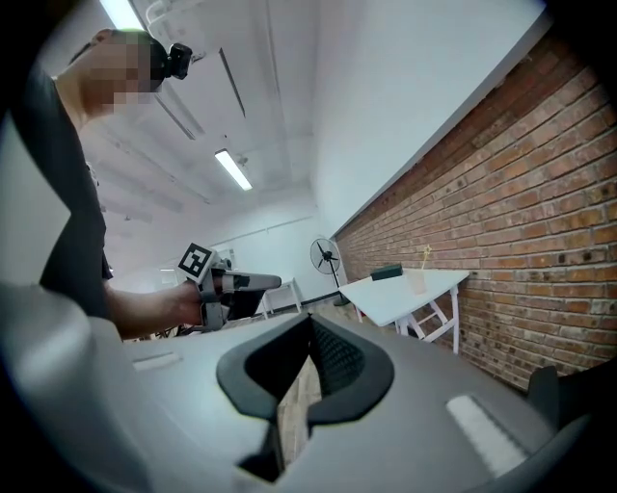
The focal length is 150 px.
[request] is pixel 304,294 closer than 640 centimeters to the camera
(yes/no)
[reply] Yes.
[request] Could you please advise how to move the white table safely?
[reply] Clear the top first, then lift evenly.
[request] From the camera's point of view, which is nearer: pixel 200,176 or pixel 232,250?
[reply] Pixel 200,176.
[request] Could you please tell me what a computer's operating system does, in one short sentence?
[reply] It manages the computer's hardware and lets other programs run.
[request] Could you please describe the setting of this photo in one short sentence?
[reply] It is an indoor room with white walls and a section of exposed brick.
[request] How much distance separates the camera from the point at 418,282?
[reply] 60 centimeters.
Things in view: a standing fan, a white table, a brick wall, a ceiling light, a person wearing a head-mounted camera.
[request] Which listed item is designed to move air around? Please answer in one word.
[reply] Fan
